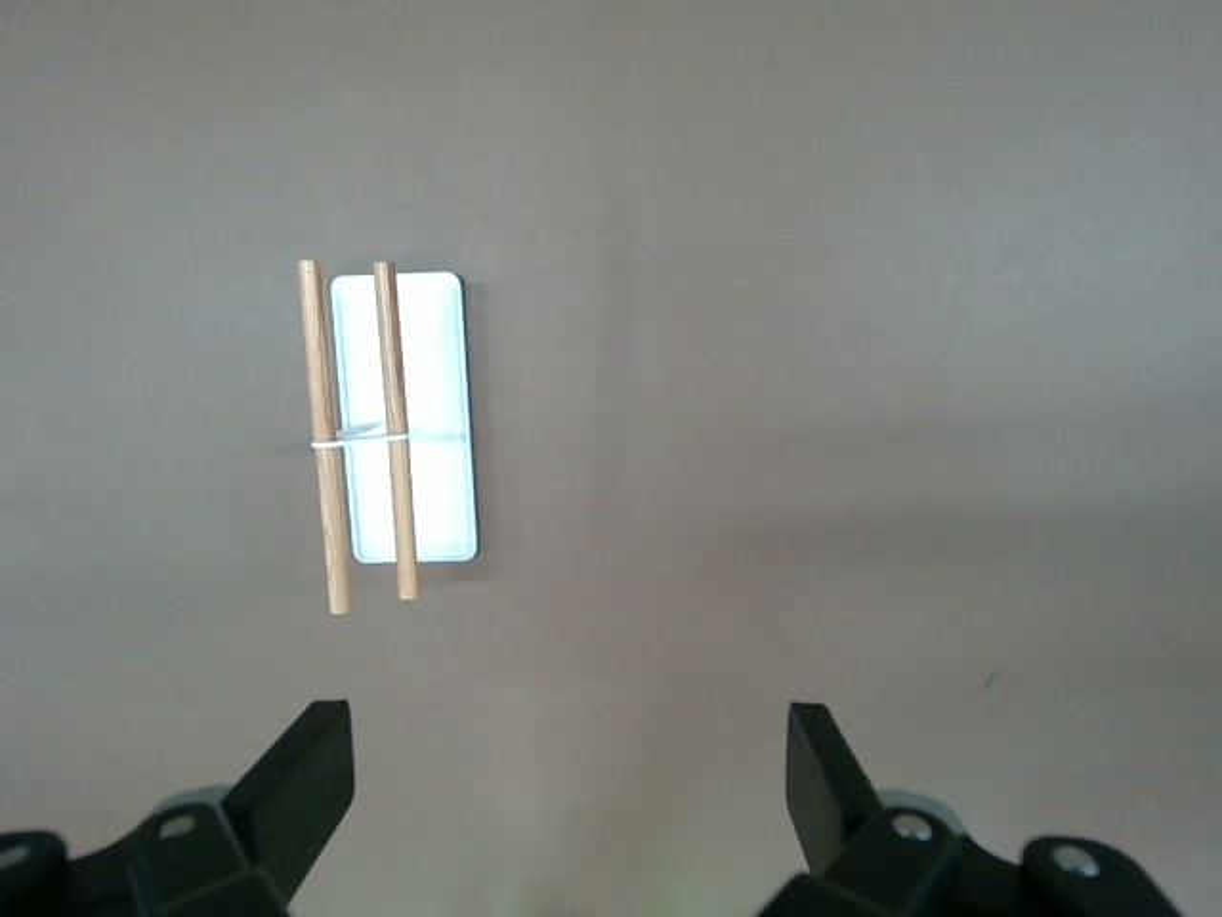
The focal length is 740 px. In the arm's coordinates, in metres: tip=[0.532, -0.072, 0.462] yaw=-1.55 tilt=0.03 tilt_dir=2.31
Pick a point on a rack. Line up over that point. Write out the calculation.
Rack: pixel (401, 430)
Going straight down, the gripper lands at: (618, 480)
Error right in the picture ~ -0.149 m
Error up in the picture ~ 0.052 m
Picture right, in the arm's axes = (cos(yaw), sin(yaw)) = (cos(-1.55), sin(-1.55)) = (0.021, -1.000)
Picture up, in the arm's axes = (-sin(yaw), cos(yaw)) = (1.000, 0.021)
Move = error right * picture right + error up * picture up = -0.149 * (0.021, -1.000) + 0.052 * (1.000, 0.021) = (0.049, 0.150) m
New position = tip + move = (0.532, -0.072) + (0.049, 0.150) = (0.581, 0.078) m
Distance to move = sqrt(0.049**2 + 0.150**2) = 0.158 m
Lined up already (within 0.02 m)? 0.158 >= 0.02, so no
